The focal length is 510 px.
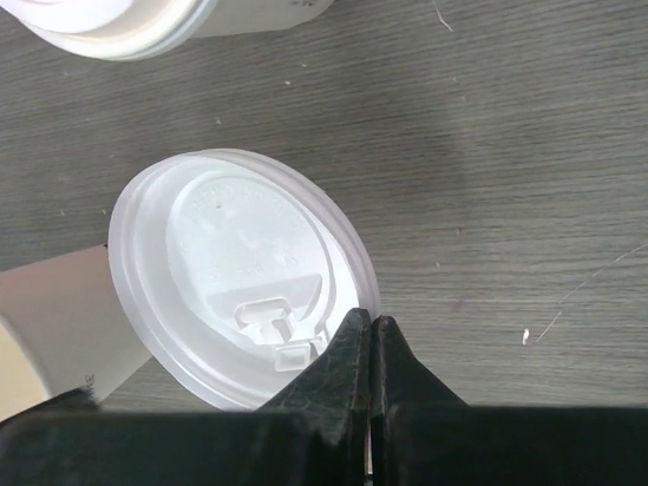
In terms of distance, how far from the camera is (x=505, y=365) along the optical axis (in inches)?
9.55

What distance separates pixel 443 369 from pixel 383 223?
83 mm

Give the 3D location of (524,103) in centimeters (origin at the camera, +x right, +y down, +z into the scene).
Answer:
(8.2, -5.7, 20.3)

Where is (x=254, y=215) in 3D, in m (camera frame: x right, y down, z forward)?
(-0.021, -0.008, 0.159)

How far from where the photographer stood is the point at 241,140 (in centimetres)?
26.7

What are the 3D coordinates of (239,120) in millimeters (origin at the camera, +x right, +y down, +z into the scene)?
(-41, -61, 264)

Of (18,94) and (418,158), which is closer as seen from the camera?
(418,158)

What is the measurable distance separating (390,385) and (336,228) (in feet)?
0.199

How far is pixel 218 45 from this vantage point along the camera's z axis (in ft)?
0.837

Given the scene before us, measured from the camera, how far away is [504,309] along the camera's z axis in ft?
0.767

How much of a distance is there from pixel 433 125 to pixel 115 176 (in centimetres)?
19.0

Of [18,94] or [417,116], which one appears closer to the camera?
[417,116]

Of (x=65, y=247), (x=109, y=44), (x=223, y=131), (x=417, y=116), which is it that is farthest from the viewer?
(x=65, y=247)

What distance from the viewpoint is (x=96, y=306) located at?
24.9 centimetres

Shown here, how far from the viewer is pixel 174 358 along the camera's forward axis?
0.182m

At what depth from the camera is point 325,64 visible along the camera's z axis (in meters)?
0.235

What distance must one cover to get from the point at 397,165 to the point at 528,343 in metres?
0.105

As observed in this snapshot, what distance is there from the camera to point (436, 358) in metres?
0.258

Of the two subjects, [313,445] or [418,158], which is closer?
[313,445]

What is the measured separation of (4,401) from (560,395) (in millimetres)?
248

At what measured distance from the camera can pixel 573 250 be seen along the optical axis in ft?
0.697

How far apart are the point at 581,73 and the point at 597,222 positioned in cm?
6.1

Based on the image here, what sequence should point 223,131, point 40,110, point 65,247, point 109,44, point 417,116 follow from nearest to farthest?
point 109,44
point 417,116
point 223,131
point 40,110
point 65,247
